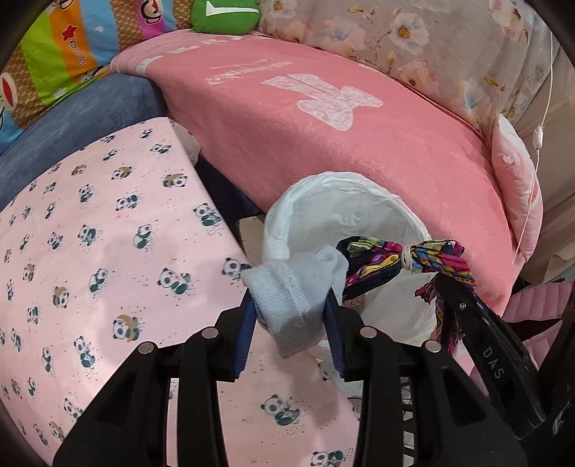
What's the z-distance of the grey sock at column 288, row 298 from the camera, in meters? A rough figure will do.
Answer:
About 0.10 m.
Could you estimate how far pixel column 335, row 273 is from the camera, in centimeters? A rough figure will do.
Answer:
About 13 cm.
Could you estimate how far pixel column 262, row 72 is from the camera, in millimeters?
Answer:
About 424 mm.
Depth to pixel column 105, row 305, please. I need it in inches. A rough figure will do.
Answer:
About 7 in.
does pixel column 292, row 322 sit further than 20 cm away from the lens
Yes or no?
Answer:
No.
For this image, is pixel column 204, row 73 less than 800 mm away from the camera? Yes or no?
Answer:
Yes.
